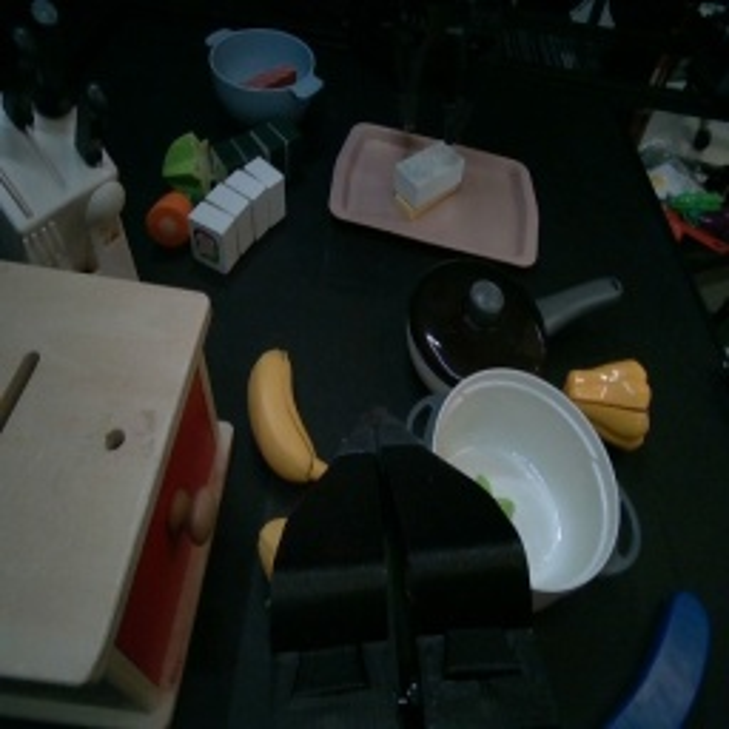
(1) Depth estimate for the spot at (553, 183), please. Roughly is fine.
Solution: About 52 cm
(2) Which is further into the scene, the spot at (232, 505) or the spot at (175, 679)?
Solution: The spot at (232, 505)
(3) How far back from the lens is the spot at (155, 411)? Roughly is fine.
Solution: About 20 cm
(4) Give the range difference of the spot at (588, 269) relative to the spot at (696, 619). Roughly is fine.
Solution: About 18 cm
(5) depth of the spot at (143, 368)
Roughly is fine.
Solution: About 21 cm
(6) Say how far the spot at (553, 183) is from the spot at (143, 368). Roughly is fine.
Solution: About 48 cm
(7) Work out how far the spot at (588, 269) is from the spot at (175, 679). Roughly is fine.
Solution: About 44 cm
